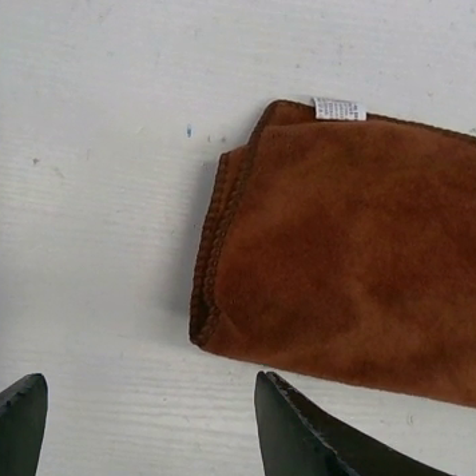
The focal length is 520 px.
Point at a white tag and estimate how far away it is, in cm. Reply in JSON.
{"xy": [328, 108], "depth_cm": 26.4}
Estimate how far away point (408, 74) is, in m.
0.275
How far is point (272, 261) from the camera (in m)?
0.261
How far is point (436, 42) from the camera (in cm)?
27.6
